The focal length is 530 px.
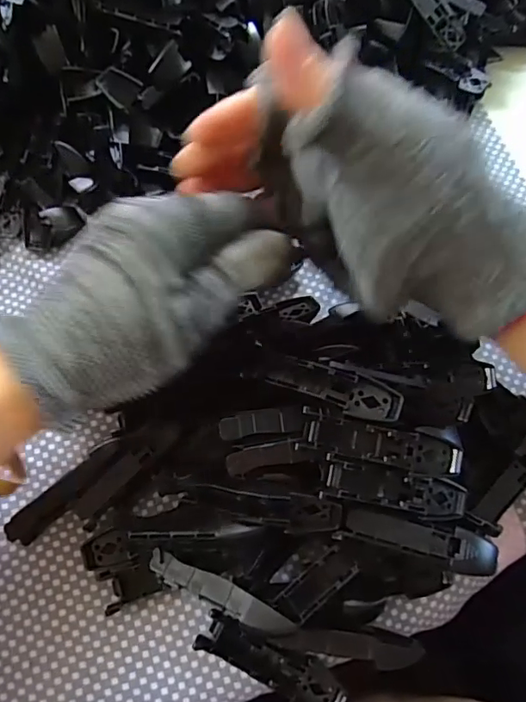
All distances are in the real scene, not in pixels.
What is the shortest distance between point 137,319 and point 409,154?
4.16 inches

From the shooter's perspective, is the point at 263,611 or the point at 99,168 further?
the point at 99,168

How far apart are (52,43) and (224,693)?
1.132 feet

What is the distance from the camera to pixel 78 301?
185 mm

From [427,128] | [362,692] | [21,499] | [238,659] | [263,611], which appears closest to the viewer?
[427,128]

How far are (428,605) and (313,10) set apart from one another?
1.086ft

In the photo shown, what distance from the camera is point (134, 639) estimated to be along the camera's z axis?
243 millimetres

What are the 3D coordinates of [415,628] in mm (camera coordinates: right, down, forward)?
(72, 131, 251)

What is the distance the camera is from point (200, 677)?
0.239m

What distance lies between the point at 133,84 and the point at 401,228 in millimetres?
193

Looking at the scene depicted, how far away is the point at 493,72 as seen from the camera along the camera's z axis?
1.203ft

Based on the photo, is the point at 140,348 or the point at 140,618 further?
the point at 140,618

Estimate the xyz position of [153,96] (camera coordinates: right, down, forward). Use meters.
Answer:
(-0.062, -0.144, 0.305)

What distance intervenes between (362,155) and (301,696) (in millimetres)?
224

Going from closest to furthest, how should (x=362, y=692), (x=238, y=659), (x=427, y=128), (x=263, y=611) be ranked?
1. (x=427, y=128)
2. (x=263, y=611)
3. (x=238, y=659)
4. (x=362, y=692)

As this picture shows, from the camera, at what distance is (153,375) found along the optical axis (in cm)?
19.4

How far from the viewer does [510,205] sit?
7.81 inches

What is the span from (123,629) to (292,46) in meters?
0.248

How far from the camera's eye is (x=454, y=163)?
0.183 m

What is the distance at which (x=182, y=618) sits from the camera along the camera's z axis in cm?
24.6

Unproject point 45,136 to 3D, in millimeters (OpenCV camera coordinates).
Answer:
(-128, -126, 316)

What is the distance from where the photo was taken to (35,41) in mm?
301

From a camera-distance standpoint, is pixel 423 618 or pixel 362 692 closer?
pixel 423 618
